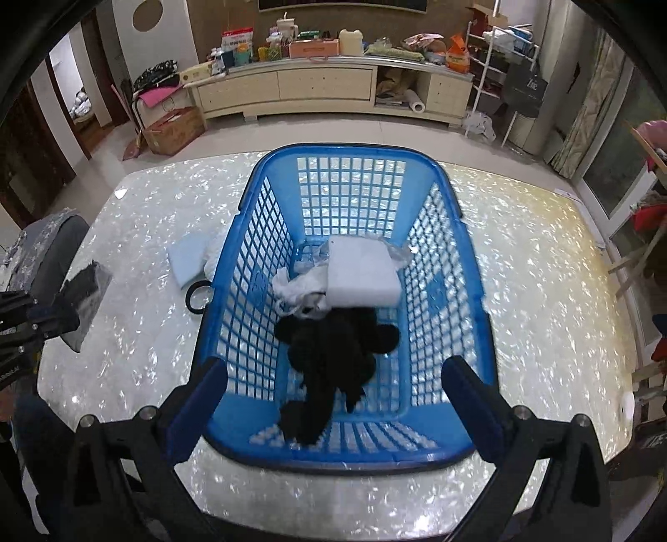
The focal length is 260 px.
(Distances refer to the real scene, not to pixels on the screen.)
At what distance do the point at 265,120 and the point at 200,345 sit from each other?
65.09 inches

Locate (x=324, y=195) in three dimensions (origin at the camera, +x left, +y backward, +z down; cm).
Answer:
(1.2, -27.5, -9.8)

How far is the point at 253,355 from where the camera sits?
0.195 m

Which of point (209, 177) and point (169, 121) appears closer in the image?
point (209, 177)

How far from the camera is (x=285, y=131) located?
1.258 metres

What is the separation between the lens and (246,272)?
19.3cm

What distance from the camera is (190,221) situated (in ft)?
1.200

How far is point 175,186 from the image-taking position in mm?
416

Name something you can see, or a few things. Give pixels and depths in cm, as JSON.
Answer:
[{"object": "black soft toy", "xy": [333, 355], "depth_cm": 16.1}, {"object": "light blue sponge", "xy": [187, 259], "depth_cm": 31.9}, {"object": "blue plastic basket", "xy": [267, 233], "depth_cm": 23.4}, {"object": "white sponge", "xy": [362, 271], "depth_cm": 20.6}, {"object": "white cloth", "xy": [300, 287], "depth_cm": 22.0}, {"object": "cream cabinet", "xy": [325, 91], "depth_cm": 118.8}]

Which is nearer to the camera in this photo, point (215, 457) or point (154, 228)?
point (215, 457)

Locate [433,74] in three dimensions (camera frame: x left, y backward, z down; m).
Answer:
(-0.557, -1.009, -1.185)

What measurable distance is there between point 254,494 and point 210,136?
175.4cm

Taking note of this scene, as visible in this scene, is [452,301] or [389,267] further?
[389,267]

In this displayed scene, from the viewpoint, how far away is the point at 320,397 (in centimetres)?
14.5

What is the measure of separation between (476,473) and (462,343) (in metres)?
0.182

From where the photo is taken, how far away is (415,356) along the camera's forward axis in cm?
24.0

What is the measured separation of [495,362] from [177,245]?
0.408 meters

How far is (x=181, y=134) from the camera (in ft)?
3.926
